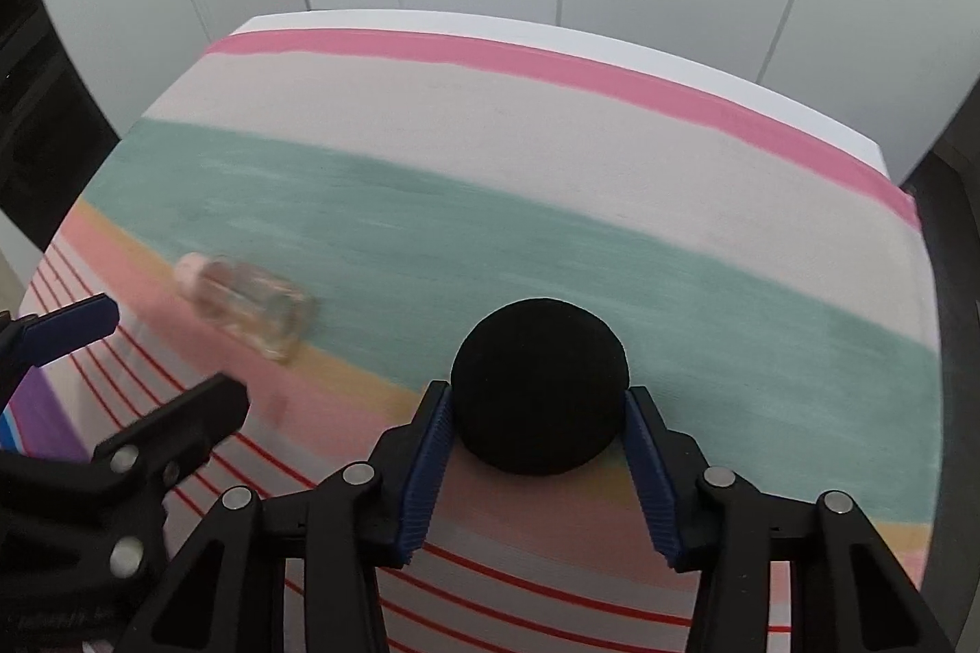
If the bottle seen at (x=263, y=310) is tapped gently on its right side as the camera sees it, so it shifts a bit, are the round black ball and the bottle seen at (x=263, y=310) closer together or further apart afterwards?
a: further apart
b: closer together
a
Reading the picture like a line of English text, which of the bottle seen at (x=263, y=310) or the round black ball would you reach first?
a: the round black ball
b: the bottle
b
